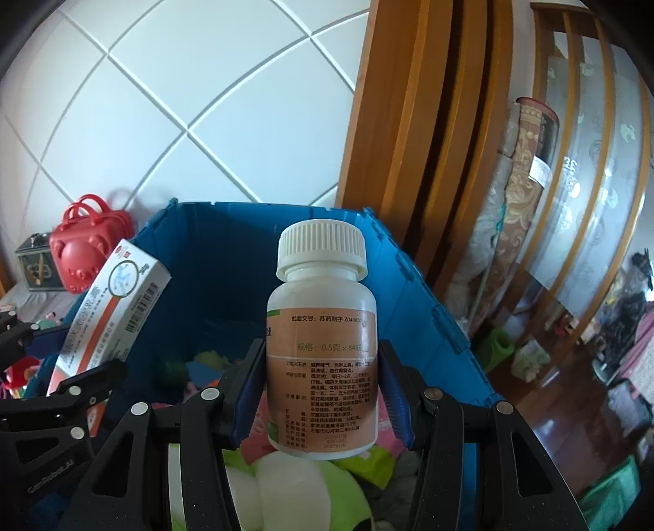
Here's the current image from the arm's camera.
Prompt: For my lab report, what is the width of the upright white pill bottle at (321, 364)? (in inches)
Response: About 1.9 in across.

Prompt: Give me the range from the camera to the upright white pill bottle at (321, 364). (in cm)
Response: The camera is 8.9 cm from the upright white pill bottle at (321, 364).

